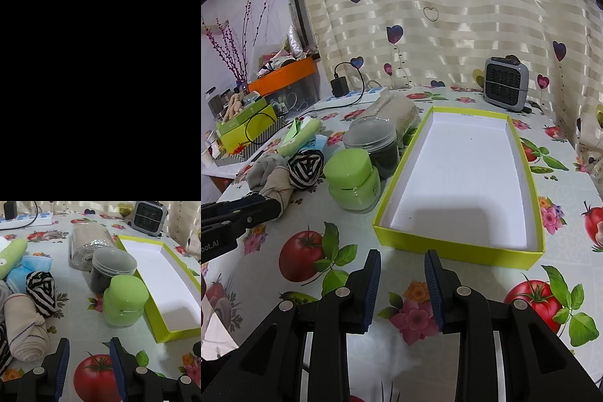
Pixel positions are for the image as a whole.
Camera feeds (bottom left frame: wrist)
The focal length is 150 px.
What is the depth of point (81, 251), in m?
0.25
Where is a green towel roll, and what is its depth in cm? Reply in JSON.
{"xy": [7, 260], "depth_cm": 22.4}
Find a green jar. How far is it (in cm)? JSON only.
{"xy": [124, 301], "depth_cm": 16.7}
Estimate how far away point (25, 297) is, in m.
0.18
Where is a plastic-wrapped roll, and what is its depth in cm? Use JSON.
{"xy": [88, 245], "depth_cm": 24.4}
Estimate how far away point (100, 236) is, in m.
0.25
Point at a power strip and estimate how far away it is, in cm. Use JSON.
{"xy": [21, 220], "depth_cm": 41.3}
